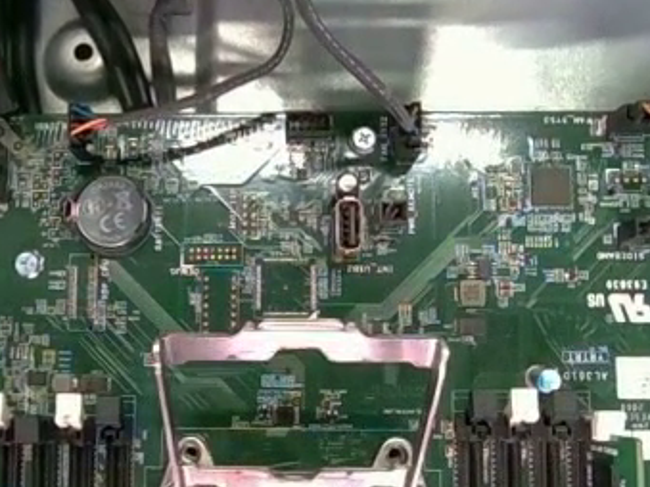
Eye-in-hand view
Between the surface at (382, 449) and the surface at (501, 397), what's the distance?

3.4 centimeters

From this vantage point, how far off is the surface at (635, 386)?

21.1 centimeters

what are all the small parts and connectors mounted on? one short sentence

they're mounted on a green circuit board.

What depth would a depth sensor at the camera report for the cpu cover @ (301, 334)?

15.2 centimeters

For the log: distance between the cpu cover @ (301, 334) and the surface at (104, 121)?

8.5 centimeters

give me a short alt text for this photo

close-up of a computer motherboard with cpu socket frame

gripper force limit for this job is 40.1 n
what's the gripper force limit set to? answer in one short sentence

the gripper force limit is 40.1 n.

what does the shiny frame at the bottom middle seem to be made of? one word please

metal

